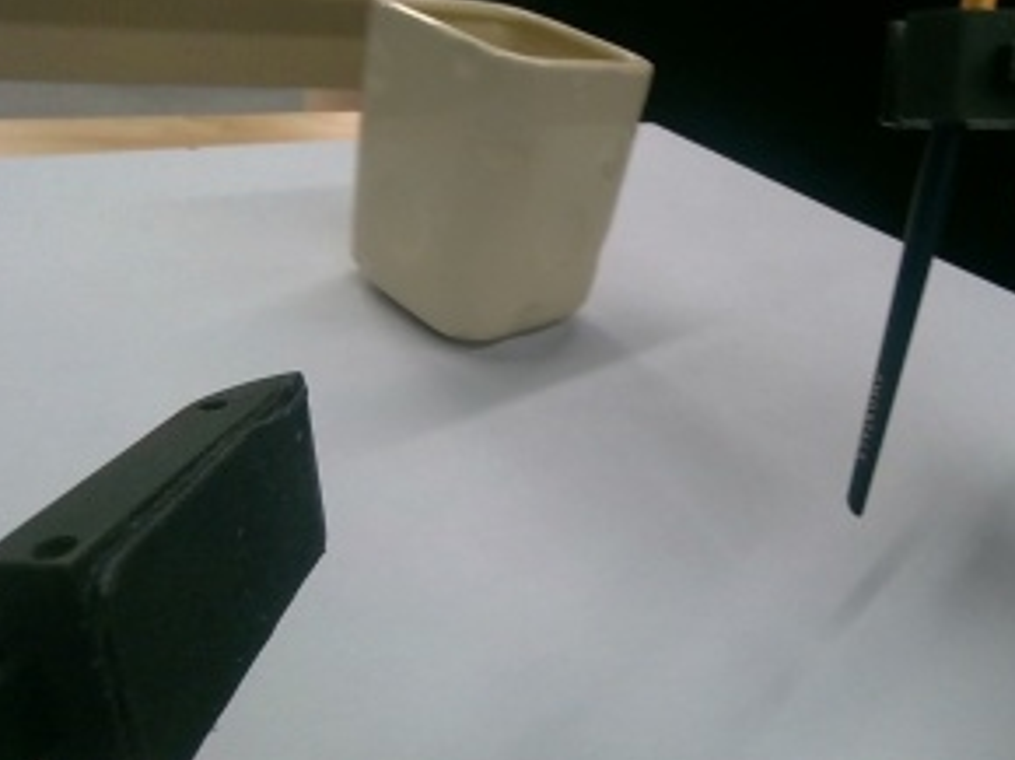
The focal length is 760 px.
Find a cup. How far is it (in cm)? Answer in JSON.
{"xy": [505, 99], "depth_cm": 23.8}
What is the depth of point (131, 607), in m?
0.059
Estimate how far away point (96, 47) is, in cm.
133.2
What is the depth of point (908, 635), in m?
0.230
